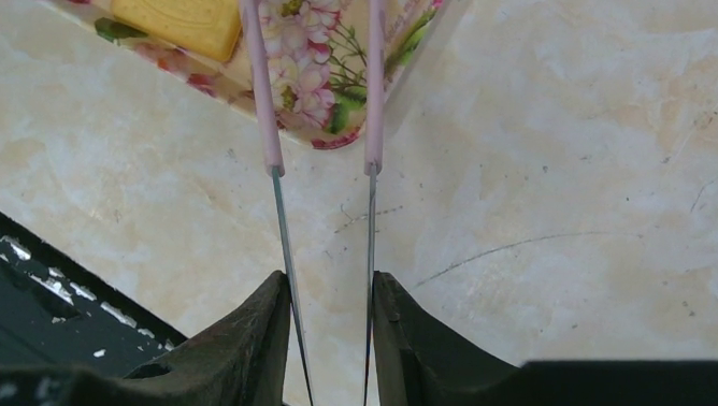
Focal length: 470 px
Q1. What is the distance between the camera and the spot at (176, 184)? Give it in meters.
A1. 0.21 meters

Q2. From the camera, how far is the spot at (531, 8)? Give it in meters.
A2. 0.20 meters

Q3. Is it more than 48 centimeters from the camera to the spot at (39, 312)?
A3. no

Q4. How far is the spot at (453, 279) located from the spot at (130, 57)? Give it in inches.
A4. 7 inches

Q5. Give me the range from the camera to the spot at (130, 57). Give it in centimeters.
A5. 21 centimeters

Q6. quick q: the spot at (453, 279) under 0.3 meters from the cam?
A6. yes

